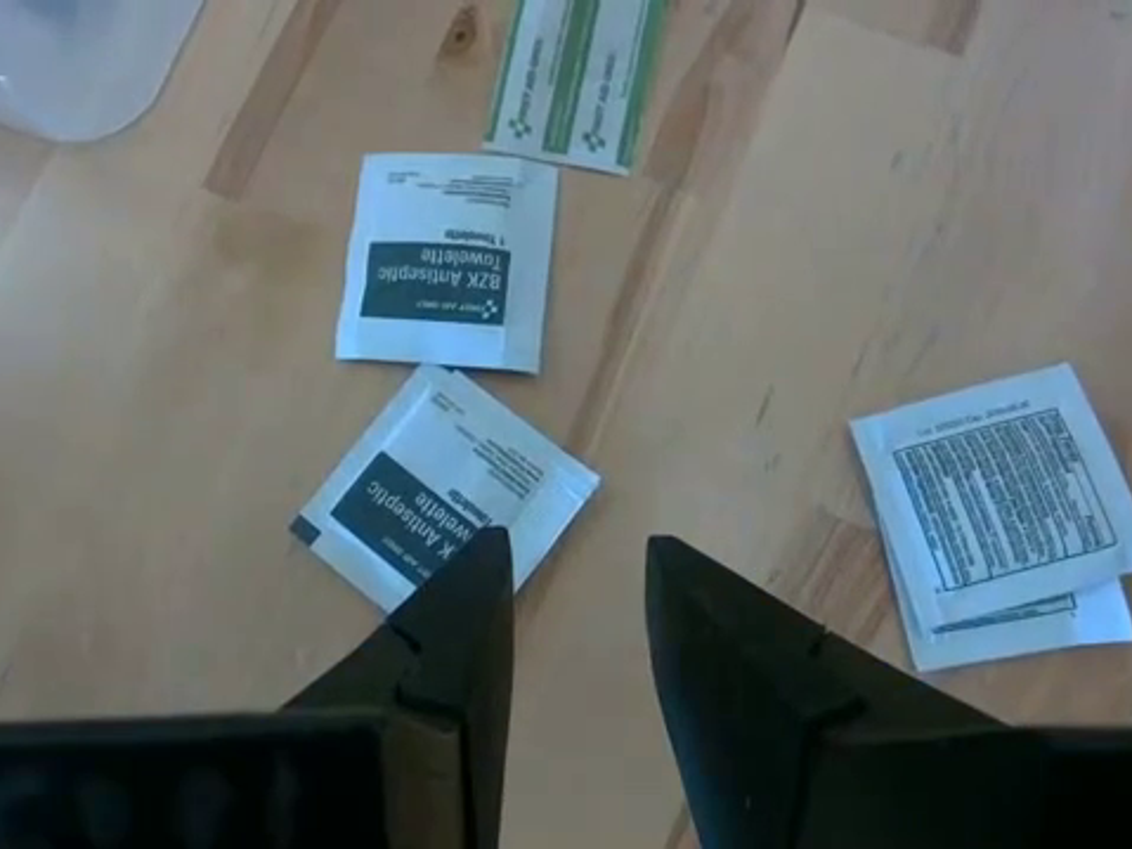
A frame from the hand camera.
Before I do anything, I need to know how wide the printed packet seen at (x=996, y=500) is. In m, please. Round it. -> I'd say 0.06 meters.
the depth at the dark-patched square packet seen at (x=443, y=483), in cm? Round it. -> Around 19 centimeters.
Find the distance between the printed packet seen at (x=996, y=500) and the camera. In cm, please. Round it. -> Looks like 18 centimeters.
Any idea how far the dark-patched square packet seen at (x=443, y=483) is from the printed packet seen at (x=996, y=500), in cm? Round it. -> approx 13 centimeters
